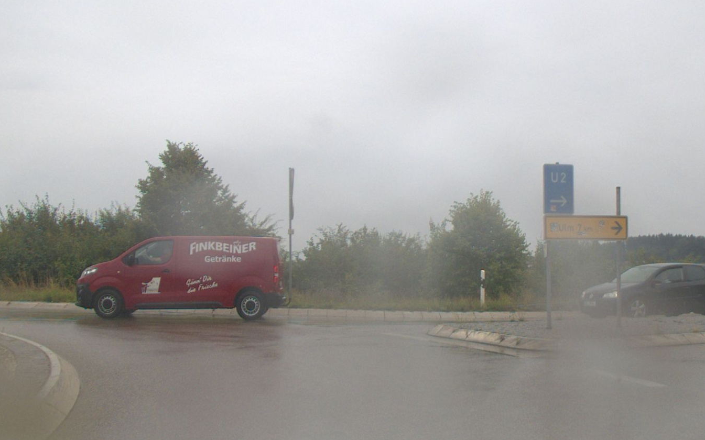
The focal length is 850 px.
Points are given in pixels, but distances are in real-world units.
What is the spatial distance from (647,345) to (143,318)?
1139 cm

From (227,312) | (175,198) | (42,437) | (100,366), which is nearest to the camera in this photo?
(42,437)

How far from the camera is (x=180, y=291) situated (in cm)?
1991

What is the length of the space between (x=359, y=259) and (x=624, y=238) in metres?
21.5

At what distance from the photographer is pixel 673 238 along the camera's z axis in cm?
1550

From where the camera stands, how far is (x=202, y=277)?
19914 mm

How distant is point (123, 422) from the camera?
7.39m

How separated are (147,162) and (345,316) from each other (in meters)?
11.5

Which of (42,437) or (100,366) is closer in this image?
(42,437)

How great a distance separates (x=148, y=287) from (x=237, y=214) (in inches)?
456

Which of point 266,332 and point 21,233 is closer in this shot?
point 266,332

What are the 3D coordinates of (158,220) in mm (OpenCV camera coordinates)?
(-6640, 42, 29275)

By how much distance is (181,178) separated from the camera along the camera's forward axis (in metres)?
29.7

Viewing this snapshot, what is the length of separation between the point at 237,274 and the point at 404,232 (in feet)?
73.4

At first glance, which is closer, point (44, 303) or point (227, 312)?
point (227, 312)

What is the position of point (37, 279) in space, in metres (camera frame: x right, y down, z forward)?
(-11.57, 2.10, 31.68)

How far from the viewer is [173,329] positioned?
19.9 meters

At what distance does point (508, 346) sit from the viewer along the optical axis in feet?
46.5

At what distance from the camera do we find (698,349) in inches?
580

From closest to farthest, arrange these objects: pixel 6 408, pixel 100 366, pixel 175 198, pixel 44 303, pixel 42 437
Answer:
pixel 42 437
pixel 6 408
pixel 100 366
pixel 44 303
pixel 175 198

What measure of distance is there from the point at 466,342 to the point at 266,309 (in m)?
6.05

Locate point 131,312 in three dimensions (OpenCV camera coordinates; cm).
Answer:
(-510, 205, 1976)

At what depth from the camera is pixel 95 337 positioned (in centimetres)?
1522
